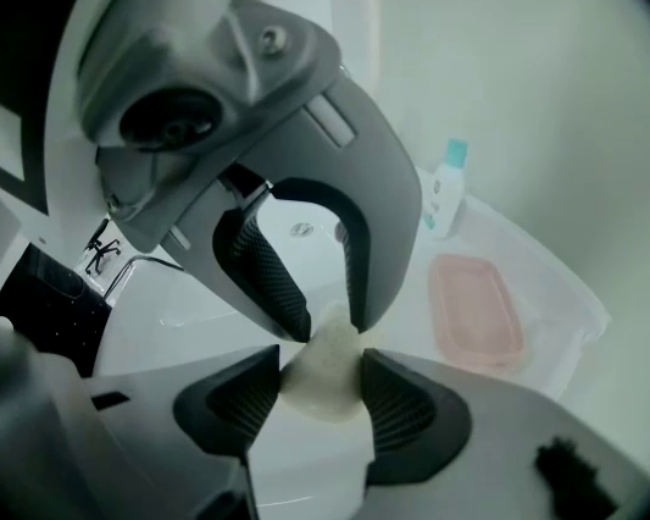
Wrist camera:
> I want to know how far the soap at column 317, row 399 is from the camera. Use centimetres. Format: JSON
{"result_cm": 7.3}
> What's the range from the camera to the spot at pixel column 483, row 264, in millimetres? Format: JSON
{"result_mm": 176}
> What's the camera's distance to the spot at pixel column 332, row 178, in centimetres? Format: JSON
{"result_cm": 6.1}
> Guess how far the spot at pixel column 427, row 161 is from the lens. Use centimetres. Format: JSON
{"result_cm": 45.1}
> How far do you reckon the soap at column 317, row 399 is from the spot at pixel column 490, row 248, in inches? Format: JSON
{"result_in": 9.9}
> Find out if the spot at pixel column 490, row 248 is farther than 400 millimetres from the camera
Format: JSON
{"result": false}
